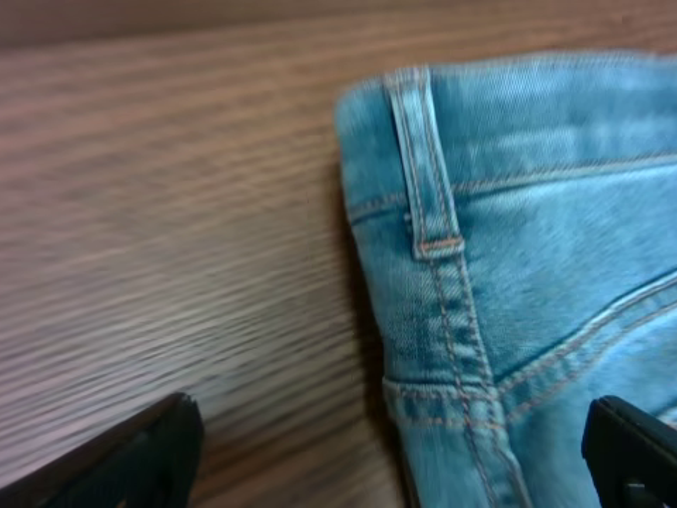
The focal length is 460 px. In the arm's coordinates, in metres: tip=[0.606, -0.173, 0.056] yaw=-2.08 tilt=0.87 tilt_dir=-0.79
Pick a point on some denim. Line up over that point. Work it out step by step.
Denim: at (526, 212)
Where the gripper would land: (338, 427)
Error right in the picture: about 0.039 m
Error up in the picture: about 0.055 m
Picture right, in the arm's axes = (cos(yaw), sin(yaw)) = (cos(-2.08), sin(-2.08)) = (-0.487, -0.873)
Picture up, in the arm's axes = (-sin(yaw), cos(yaw)) = (0.873, -0.487)
Move = error right * picture right + error up * picture up = 0.039 * (-0.487, -0.873) + 0.055 * (0.873, -0.487) = (0.029, -0.061) m
Goal = tip + move = (0.606, -0.173) + (0.029, -0.061) = (0.635, -0.234) m
Length of the move = sqrt(0.029^2 + (-0.061)^2) = 0.068 m
Lined up before moving (within 0.02 m)? 0.068 >= 0.02, so no
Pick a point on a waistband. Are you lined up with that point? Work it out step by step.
Waistband: at (554, 115)
Where the gripper would land: (338, 427)
Error right in the picture: about 0.043 m
Error up in the picture: about 0.080 m
Picture right, in the arm's axes = (cos(yaw), sin(yaw)) = (cos(-2.08), sin(-2.08)) = (-0.487, -0.873)
Picture up, in the arm's axes = (-sin(yaw), cos(yaw)) = (0.873, -0.487)
Move = error right * picture right + error up * picture up = 0.043 * (-0.487, -0.873) + 0.080 * (0.873, -0.487) = (0.049, -0.076) m
Goal = tip + move = (0.606, -0.173) + (0.049, -0.076) = (0.655, -0.249) m
Length of the move = sqrt(0.049^2 + (-0.076)^2) = 0.090 m
Lined up (within 0.02 m)? 0.090 >= 0.02, so no
